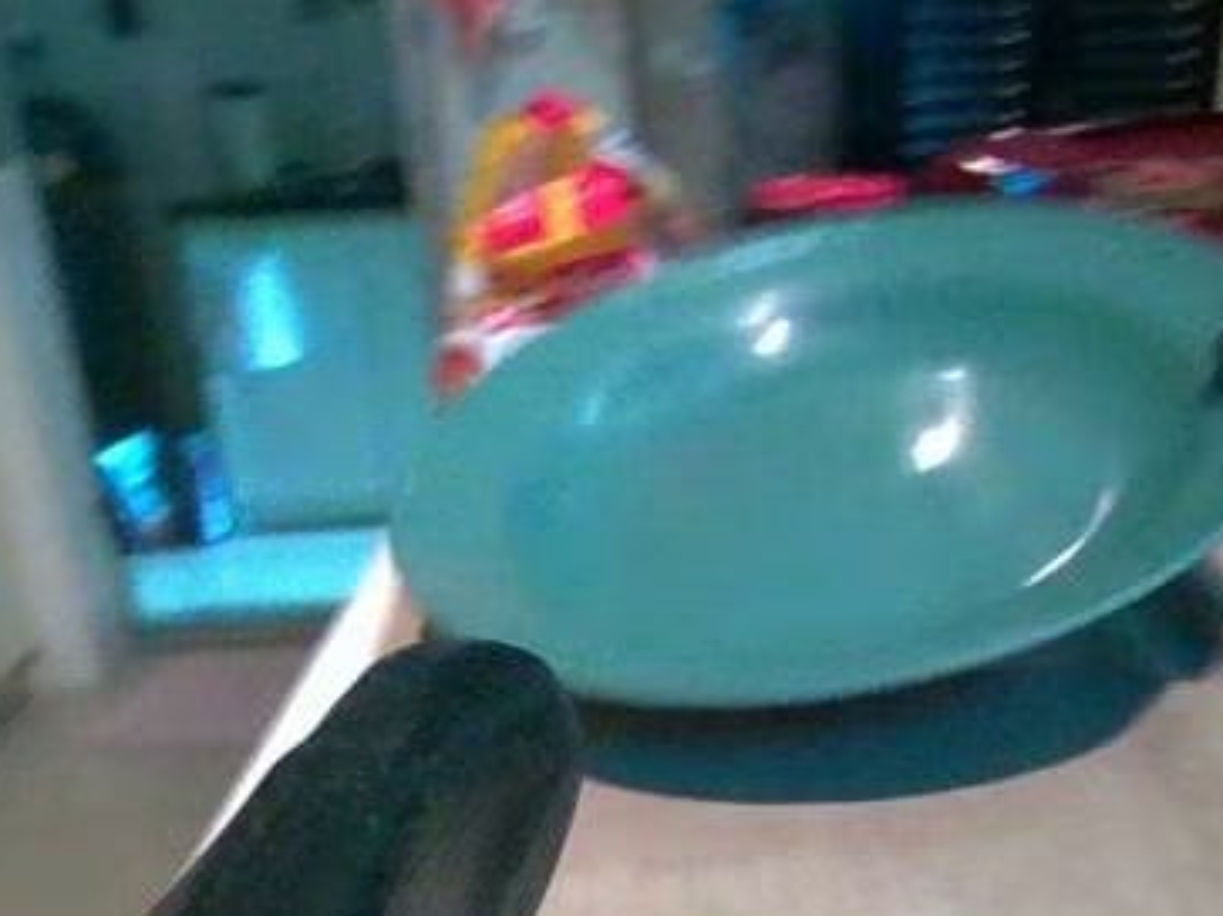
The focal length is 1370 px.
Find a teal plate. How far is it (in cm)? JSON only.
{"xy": [867, 452], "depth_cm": 35.8}
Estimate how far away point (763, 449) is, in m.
0.370
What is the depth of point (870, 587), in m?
0.314
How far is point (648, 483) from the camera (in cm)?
37.0
